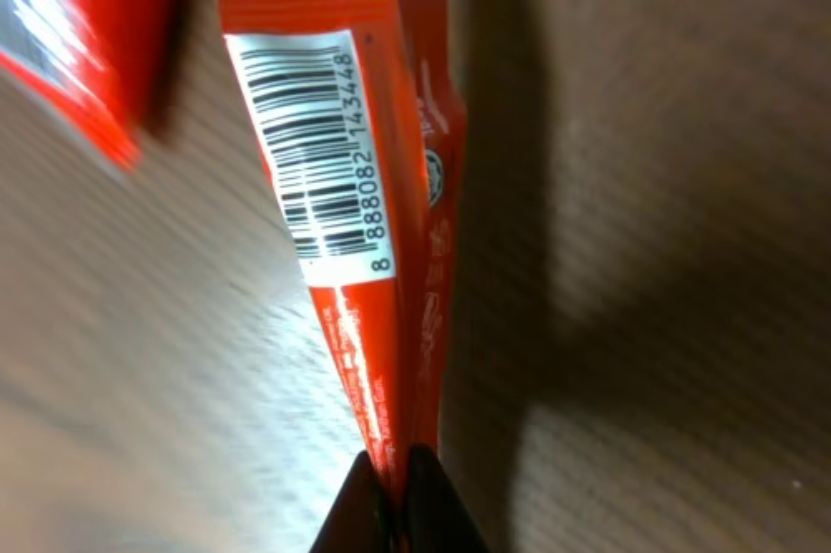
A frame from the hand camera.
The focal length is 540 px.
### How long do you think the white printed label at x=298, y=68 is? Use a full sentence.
Lengthwise, the white printed label at x=298, y=68 comes in at around 0.032 m.

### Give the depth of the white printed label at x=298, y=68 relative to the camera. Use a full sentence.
The camera sees the white printed label at x=298, y=68 at a depth of 0.067 m.

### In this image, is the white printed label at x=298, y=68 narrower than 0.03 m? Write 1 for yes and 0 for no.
1

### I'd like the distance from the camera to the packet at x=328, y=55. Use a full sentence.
The camera sees the packet at x=328, y=55 at a depth of 0.066 m.

